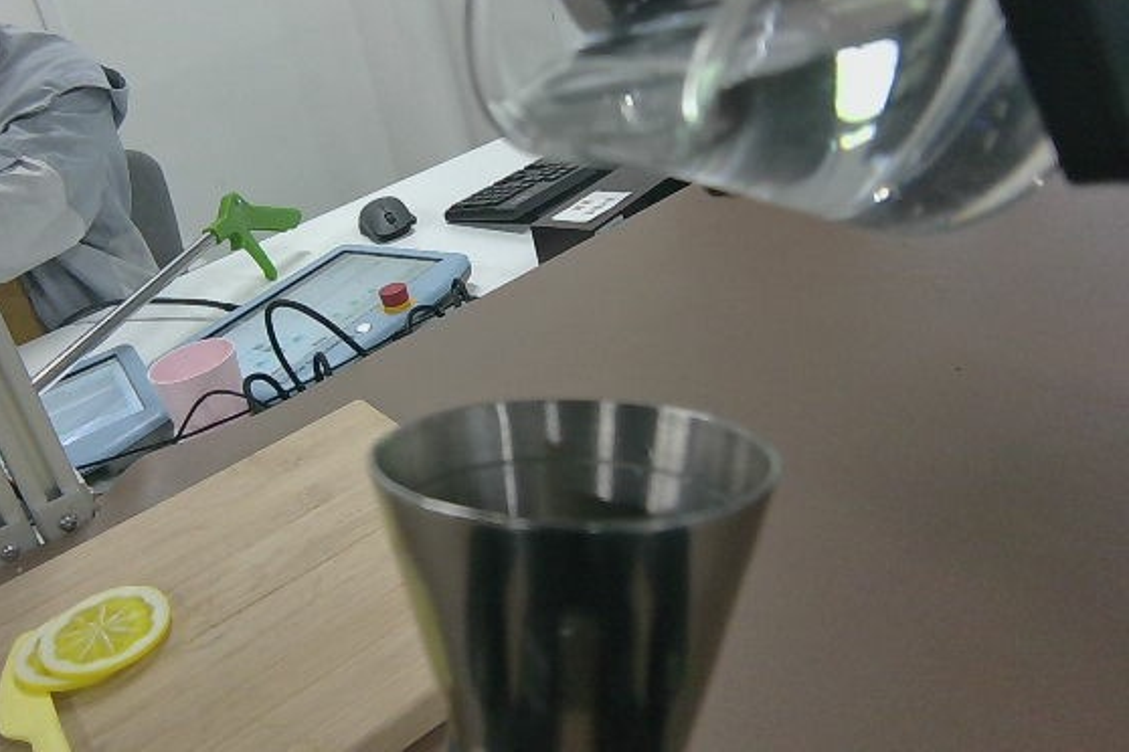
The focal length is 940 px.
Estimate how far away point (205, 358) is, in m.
0.814
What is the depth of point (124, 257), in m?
1.300
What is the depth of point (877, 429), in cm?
47.3
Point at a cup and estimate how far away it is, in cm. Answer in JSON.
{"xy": [573, 538], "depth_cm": 9.0}
